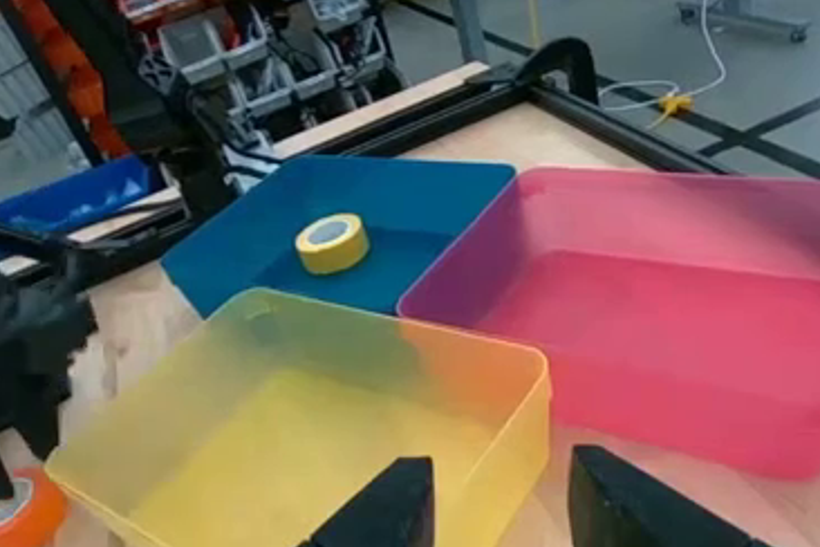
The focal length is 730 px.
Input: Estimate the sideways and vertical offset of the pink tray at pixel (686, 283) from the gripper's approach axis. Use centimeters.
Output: right: 16.6, then down: 7.5
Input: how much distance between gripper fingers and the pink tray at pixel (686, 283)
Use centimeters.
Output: 43.0
